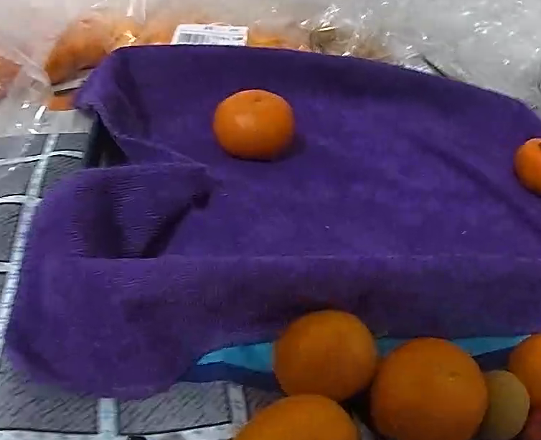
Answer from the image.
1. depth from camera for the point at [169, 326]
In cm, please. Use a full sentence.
The point at [169, 326] appears at a camera distance of 12.6 cm.
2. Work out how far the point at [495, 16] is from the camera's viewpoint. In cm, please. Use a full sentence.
In camera coordinates, the point at [495, 16] has a depth of 39.2 cm.
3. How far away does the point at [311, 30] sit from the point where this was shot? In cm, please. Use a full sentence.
Along the camera's viewing axis, the point at [311, 30] is 38.1 cm out.
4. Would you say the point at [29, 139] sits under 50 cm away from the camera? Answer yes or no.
yes
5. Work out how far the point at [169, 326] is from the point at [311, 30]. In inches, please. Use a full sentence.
From the point at [169, 326] to the point at [311, 30] it is 13.2 in.
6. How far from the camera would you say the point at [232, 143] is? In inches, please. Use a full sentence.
The point at [232, 143] appears at a camera distance of 8.9 in.
